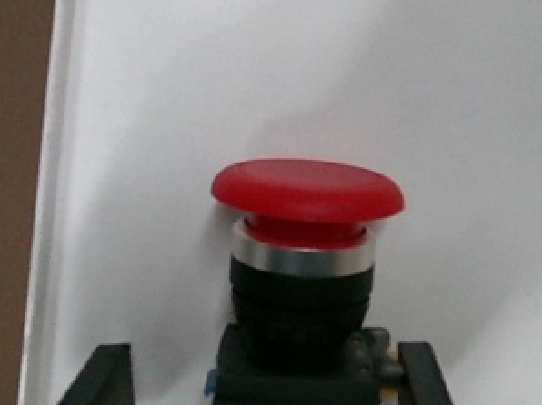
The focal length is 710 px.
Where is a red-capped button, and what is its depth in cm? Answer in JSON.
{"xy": [301, 204], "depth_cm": 12.8}
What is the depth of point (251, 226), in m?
0.139
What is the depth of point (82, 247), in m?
0.158
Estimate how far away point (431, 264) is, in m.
0.164
